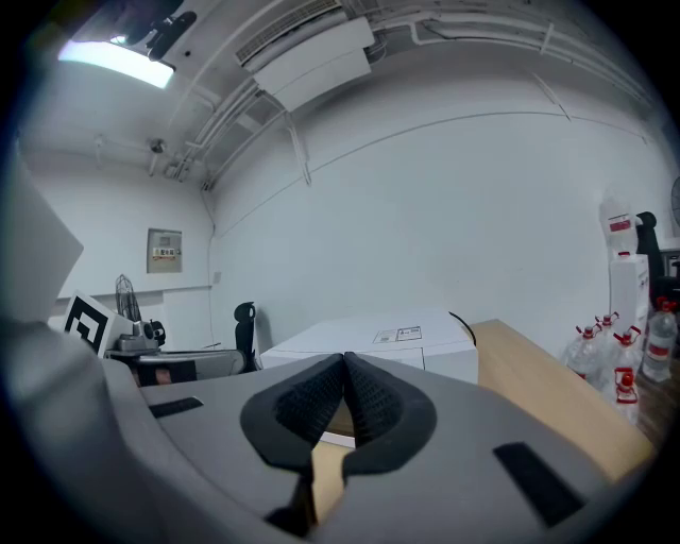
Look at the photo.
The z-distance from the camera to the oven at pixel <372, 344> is 31 cm.
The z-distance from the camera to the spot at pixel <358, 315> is 118 cm.
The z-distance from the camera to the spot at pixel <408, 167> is 100 cm.
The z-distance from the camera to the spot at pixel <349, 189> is 119 cm.
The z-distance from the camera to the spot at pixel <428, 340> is 26 cm.
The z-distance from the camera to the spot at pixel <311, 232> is 133 cm.
